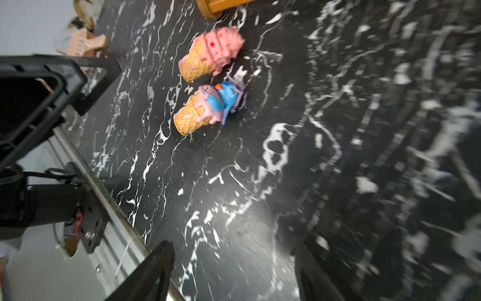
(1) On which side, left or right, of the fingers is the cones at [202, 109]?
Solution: Left.
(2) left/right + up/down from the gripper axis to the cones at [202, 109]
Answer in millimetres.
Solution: Left: 30 millimetres, up: 51 millimetres.
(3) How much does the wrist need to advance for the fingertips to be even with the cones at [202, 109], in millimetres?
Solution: Roughly 94 millimetres.
